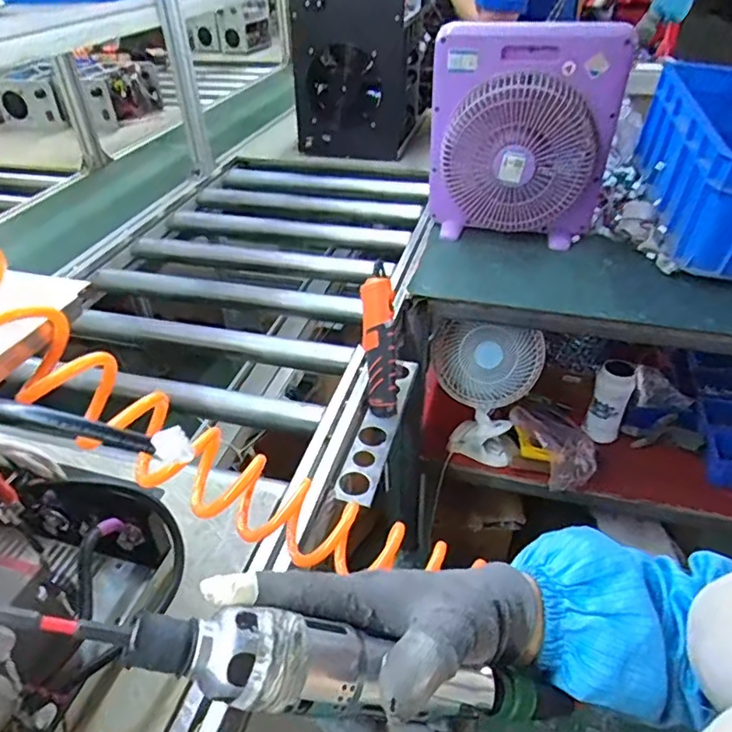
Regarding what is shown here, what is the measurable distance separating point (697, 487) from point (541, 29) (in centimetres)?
87.8

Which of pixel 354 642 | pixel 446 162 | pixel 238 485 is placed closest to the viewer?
pixel 354 642

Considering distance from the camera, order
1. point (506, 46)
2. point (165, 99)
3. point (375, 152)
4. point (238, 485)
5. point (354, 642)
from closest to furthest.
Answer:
point (354, 642) → point (238, 485) → point (506, 46) → point (375, 152) → point (165, 99)

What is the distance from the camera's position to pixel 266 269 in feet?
4.049

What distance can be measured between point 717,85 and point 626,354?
0.580 metres

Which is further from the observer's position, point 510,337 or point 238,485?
point 510,337

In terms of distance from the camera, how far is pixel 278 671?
0.233 meters

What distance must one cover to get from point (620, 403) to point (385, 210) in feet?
2.269

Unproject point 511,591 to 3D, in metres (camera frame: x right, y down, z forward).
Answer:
(0.082, 0.128, 0.316)

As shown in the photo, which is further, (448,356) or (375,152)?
(375,152)

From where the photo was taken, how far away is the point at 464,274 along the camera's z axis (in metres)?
1.060

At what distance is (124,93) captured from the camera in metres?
1.880

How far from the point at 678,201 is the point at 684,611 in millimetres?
871

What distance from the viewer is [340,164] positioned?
5.117 feet

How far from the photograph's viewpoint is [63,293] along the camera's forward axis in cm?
40.2

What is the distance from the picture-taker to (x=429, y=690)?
0.230 meters

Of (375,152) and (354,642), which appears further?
(375,152)

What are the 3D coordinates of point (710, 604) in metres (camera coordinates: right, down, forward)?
(0.201, 0.140, 0.329)

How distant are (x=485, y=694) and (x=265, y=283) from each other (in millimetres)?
1071

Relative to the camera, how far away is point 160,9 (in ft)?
4.195

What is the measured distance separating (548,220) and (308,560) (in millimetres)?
871

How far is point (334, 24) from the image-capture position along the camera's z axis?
139.1 centimetres

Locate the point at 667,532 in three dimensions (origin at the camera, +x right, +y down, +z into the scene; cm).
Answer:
(65.9, 36.6, 123.7)
